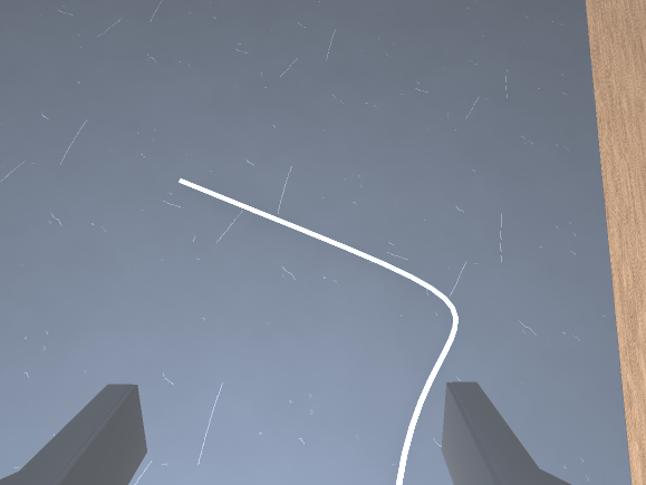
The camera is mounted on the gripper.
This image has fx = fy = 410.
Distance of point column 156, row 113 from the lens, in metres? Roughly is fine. roughly 0.46 m
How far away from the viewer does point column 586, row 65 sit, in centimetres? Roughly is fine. roughly 54 cm
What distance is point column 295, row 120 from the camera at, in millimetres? roughly 469 mm
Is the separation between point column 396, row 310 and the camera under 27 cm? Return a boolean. false
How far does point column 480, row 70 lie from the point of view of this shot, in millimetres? roughly 526 mm
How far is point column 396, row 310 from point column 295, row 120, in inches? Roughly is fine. roughly 10 in
